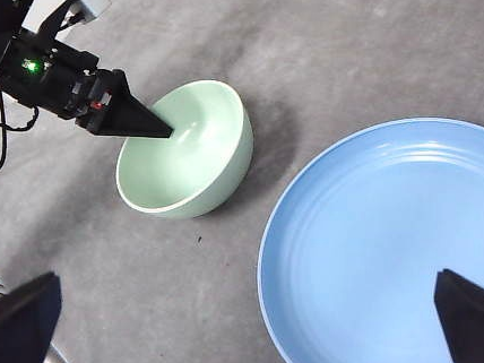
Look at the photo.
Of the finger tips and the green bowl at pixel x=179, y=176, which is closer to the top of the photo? the green bowl at pixel x=179, y=176
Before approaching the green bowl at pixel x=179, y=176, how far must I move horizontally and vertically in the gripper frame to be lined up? left 6.7 centimetres and down 11.9 centimetres
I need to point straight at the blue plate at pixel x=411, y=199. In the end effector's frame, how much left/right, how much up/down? right 11.4 centimetres and down 8.0 centimetres
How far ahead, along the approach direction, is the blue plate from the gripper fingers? 21.9 centimetres
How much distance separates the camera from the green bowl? 49.8 centimetres
